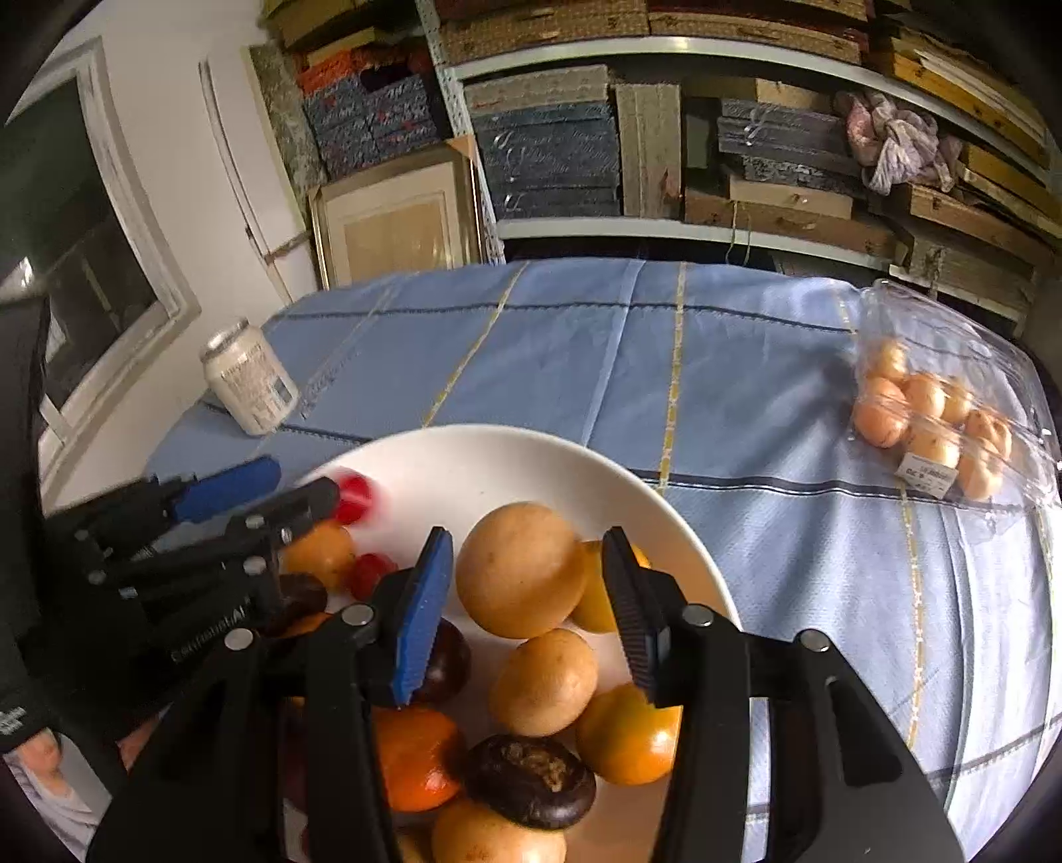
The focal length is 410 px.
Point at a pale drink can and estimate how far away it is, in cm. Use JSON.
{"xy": [249, 386], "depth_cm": 27.3}
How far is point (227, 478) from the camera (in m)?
0.147
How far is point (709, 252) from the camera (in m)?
0.939
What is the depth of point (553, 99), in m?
0.788
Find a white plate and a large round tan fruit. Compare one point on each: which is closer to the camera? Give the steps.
White plate: pixel (498, 452), depth: about 20.1 cm
Large round tan fruit: pixel (518, 578), depth: about 11.7 cm
Comparison: 11.7 < 20.1
Closer: large round tan fruit
